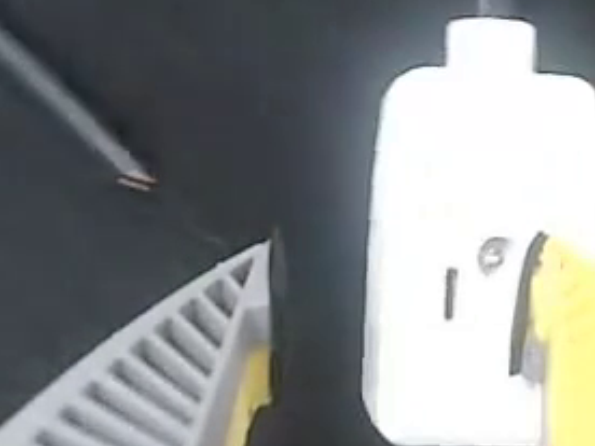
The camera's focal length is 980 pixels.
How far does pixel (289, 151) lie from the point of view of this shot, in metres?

0.137m

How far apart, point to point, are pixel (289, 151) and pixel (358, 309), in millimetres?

24mm

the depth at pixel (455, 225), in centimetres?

13.1cm

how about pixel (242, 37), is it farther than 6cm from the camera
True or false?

True

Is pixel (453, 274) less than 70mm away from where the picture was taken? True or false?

False

